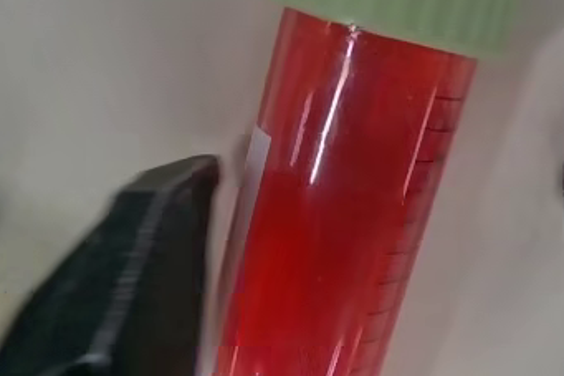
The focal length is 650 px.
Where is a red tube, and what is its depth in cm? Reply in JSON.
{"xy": [359, 115], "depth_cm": 9.1}
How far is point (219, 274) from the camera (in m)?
0.105
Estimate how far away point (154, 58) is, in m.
0.111
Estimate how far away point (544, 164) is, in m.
0.110
